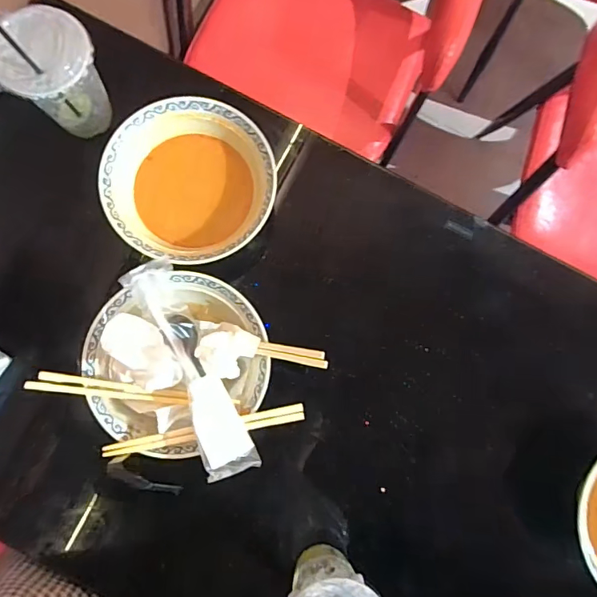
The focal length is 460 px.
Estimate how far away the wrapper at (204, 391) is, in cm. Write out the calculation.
Endpoints: (142, 264), (235, 473)
True size ~ 22.4 cm
Size in pixels = sqrt((235 - 142)**2 + (473 - 264)**2) = 229 px
Distance from the camera = focal length * true size / size in pixels = 460 * 22.4 / 229 = 45.0 cm
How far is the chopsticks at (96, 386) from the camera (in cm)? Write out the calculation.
Endpoints: (26, 380), (188, 398)
True size ~ 16.4 cm
Size in pixels = sqrt((188 - 26)**2 + (398 - 380)**2) = 163 px
Distance from the camera = focal length * true size / size in pixels = 460 * 16.4 / 163 = 46.3 cm
